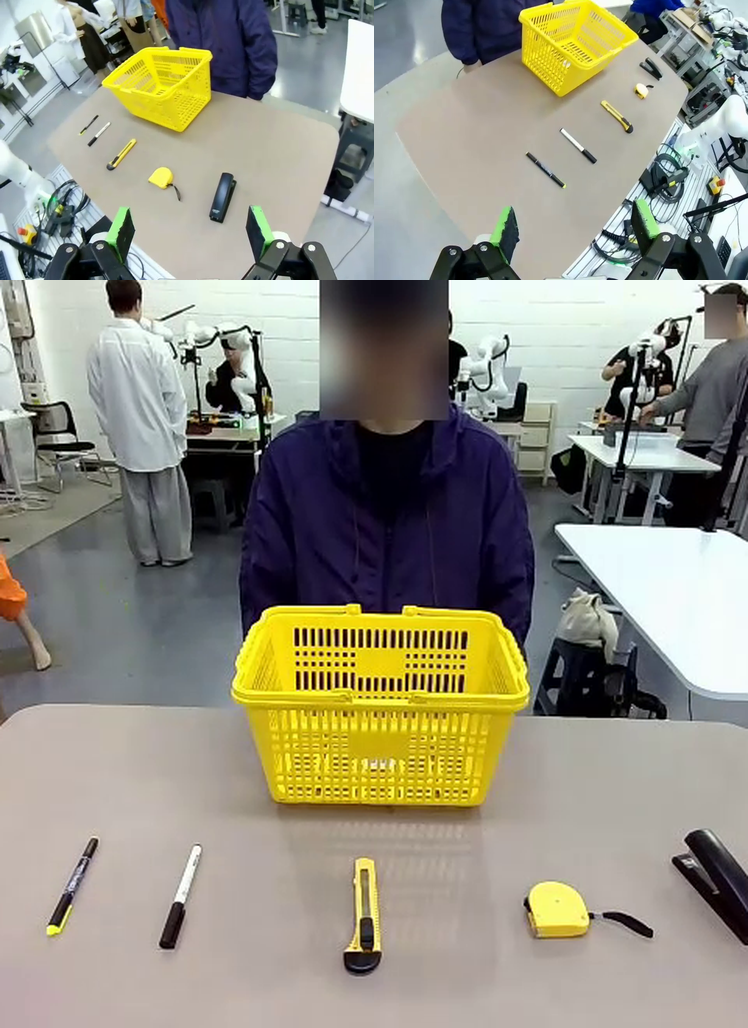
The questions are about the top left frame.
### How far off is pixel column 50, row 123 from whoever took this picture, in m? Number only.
3.01

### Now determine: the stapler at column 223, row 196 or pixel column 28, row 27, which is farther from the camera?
pixel column 28, row 27

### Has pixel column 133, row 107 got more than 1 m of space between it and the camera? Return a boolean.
false

